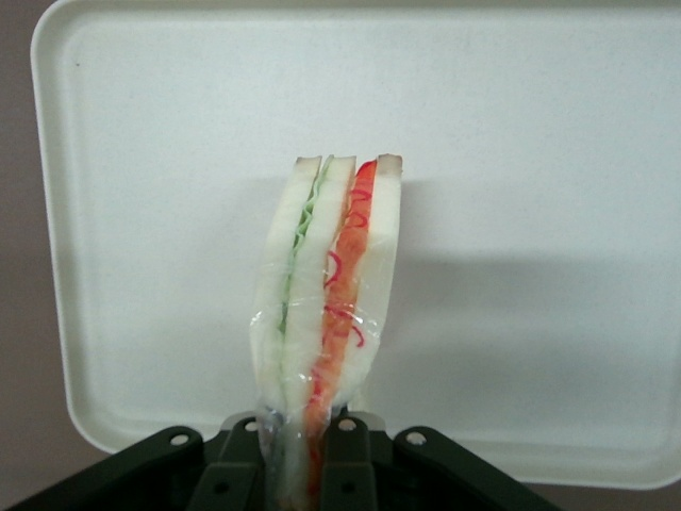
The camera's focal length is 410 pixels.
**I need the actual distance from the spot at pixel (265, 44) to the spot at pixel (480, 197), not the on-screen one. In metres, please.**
0.144 m

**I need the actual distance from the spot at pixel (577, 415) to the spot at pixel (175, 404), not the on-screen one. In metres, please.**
0.248 m

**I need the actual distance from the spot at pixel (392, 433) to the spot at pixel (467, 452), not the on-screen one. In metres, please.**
0.162 m

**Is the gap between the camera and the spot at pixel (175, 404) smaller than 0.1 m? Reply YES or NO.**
NO

